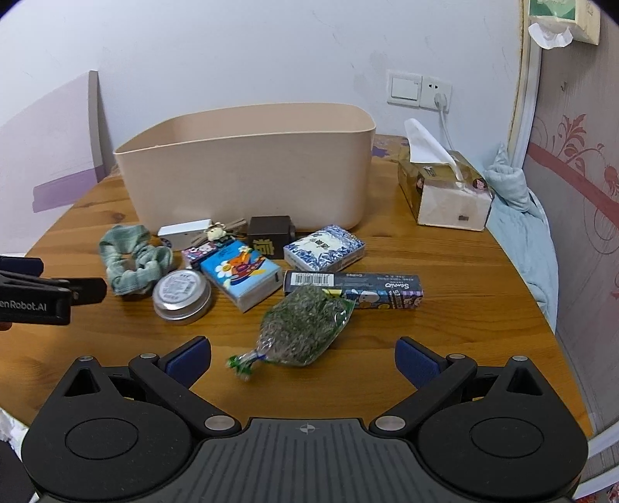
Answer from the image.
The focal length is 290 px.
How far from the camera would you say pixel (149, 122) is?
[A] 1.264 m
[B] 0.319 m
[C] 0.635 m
[C] 0.635 m
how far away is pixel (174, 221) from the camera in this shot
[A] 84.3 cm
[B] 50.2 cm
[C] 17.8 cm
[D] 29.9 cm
[D] 29.9 cm
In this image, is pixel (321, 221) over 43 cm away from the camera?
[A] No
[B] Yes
[A] No
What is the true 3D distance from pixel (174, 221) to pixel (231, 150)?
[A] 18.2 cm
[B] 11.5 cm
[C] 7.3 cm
[B] 11.5 cm
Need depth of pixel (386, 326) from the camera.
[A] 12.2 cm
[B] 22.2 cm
[B] 22.2 cm
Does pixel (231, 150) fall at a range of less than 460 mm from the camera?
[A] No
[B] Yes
[B] Yes
